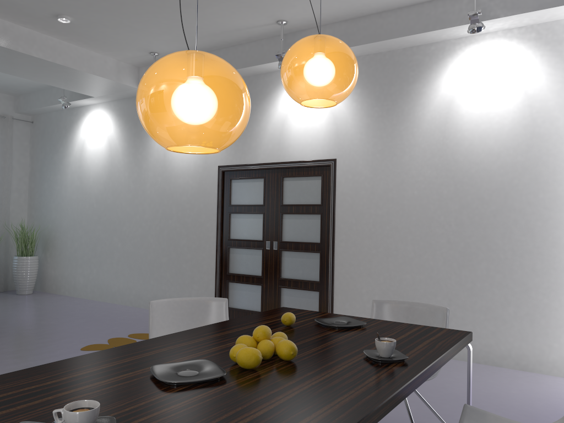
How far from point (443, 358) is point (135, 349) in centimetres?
124

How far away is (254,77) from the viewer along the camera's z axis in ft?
20.6

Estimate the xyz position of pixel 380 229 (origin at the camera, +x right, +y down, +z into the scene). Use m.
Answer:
(1.06, 0.20, 5.28)

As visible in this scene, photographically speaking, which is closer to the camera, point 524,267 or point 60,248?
point 524,267

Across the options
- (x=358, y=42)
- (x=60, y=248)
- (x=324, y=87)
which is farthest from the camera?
(x=60, y=248)

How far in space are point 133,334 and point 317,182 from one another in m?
2.75

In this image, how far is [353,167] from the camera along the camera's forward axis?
5470 millimetres

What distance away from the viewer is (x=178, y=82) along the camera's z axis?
1.38 m

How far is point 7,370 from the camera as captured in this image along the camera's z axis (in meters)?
4.17

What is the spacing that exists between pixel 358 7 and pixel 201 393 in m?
4.45

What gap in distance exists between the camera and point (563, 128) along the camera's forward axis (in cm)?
437

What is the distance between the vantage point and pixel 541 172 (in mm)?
4452

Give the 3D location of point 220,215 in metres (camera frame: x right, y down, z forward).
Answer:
(-0.82, 0.05, 6.49)

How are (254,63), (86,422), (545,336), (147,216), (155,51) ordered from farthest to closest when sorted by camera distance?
(147,216) > (155,51) > (254,63) > (545,336) > (86,422)

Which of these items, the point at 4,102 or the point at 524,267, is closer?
the point at 524,267

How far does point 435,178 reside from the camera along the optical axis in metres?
4.97

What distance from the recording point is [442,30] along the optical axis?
472 cm

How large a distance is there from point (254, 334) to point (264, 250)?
166 inches

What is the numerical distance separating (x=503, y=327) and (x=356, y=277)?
1544 mm

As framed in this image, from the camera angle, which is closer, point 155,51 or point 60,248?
point 155,51

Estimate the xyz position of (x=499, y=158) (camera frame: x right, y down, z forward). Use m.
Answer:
(2.07, -0.50, 4.65)

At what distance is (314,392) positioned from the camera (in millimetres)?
1500

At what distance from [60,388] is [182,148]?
84cm
